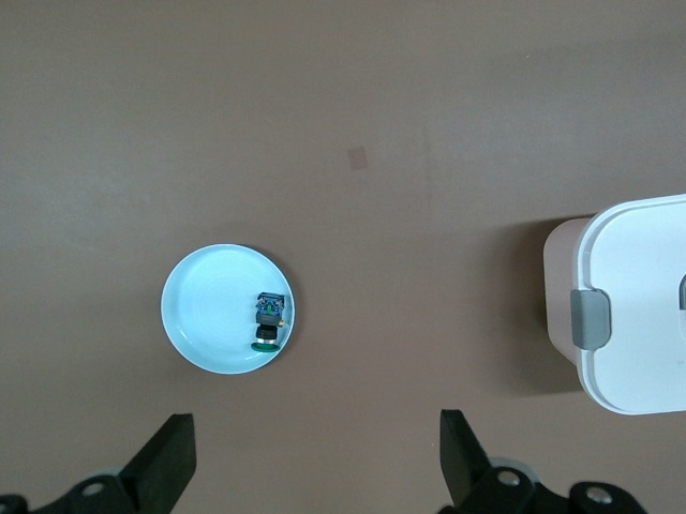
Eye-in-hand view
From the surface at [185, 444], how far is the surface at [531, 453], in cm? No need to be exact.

Approximately 62 cm

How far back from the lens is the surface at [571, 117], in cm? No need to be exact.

Approximately 57 cm

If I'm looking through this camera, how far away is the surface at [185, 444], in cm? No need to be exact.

Approximately 14 cm

